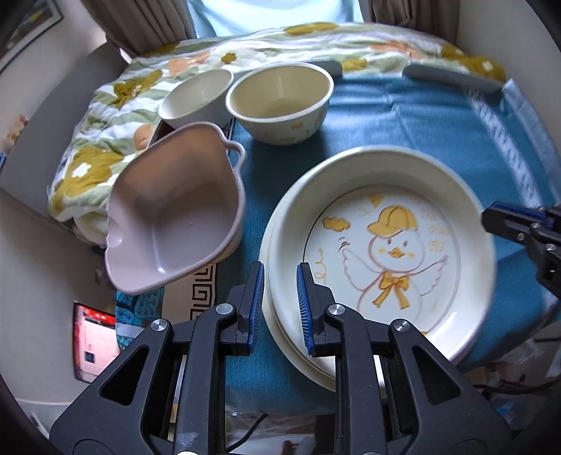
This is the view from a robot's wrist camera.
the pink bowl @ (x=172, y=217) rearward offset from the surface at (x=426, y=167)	80 mm
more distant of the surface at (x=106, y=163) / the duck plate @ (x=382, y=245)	the surface at (x=106, y=163)
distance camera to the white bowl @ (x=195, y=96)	283 mm
